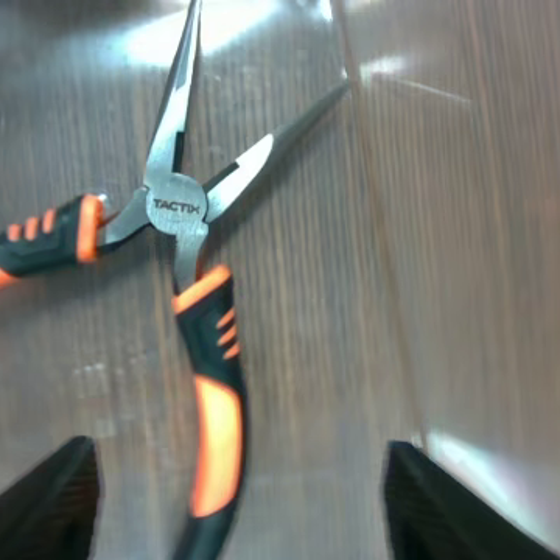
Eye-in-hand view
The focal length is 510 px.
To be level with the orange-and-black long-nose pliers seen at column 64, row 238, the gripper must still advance 0.048 m.
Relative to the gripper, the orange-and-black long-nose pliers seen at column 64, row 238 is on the left.
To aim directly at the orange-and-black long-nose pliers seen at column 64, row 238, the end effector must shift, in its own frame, up.
